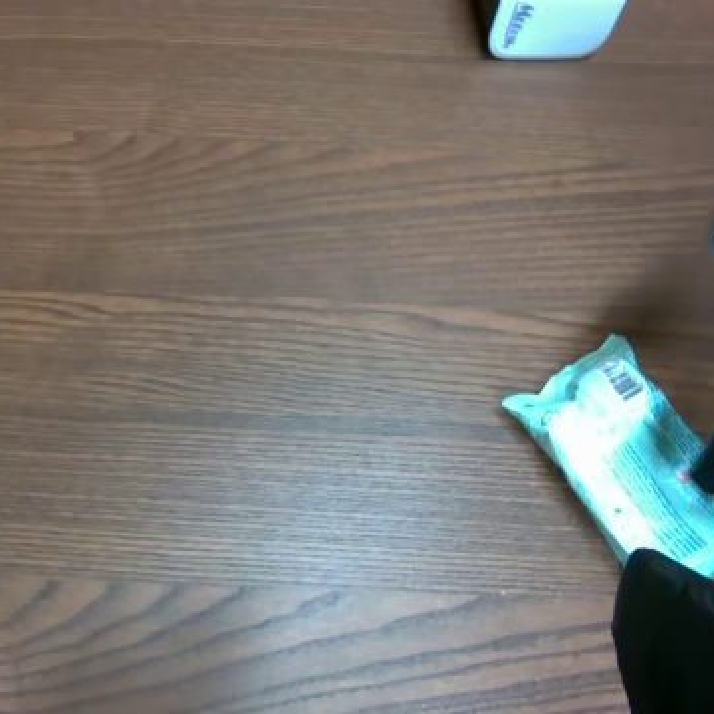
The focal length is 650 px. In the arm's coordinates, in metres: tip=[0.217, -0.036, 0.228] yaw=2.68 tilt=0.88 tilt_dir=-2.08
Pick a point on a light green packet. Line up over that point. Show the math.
Light green packet: pixel (601, 417)
Where the gripper would land: (232, 629)
Error right in the image ≈ 0.188 m
Error up in the image ≈ 0.103 m
Image right, in the arm's axes = (cos(yaw), sin(yaw)) = (cos(2.68), sin(2.68)) = (-0.895, 0.445)
Image up, in the arm's axes = (-sin(yaw), cos(yaw)) = (-0.445, -0.895)
Move = error right · image right + error up · image up = 0.188 · (-0.895, 0.445) + 0.103 · (-0.445, -0.895) = (-0.214, -0.009) m
Target = tip + move = (0.217, -0.036) + (-0.214, -0.009) = (0.003, -0.045) m
Distance to move = √((-0.214)² + (-0.009)²) = 0.214 m
Lined up already (within 0.02 m)? 0.214 ≥ 0.02, so no
